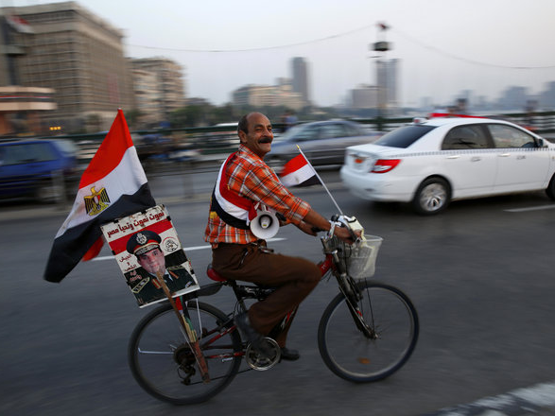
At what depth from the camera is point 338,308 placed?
2.92 metres

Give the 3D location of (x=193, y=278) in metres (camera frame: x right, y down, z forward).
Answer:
(-0.51, 0.43, 2.78)

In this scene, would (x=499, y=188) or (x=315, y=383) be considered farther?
(x=499, y=188)

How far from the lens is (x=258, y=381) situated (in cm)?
309

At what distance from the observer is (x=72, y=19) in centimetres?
7047

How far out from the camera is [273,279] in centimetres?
275

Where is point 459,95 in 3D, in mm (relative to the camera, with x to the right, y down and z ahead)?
(7581, -4654, 18945)

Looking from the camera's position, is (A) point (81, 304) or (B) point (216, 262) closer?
(B) point (216, 262)

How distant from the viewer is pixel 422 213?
7.57m

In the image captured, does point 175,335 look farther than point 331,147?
No

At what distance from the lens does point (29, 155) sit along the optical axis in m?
10.6

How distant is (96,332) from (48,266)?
5.08ft

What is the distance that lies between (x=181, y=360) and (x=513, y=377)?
2.20 metres

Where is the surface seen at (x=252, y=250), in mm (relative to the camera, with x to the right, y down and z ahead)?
(-149, 255, 2762)

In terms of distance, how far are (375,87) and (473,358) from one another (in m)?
15.6

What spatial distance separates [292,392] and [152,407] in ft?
2.92

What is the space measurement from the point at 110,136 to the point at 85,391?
1744 millimetres

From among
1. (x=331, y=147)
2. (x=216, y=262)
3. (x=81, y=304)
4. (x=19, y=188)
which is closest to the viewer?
(x=216, y=262)

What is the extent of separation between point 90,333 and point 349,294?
2.35m

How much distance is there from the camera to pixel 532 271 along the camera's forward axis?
16.2 ft

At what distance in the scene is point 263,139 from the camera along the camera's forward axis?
8.79ft

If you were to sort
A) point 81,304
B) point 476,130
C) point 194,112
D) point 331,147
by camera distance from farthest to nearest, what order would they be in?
point 194,112 > point 331,147 > point 476,130 > point 81,304

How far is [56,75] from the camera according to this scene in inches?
2979
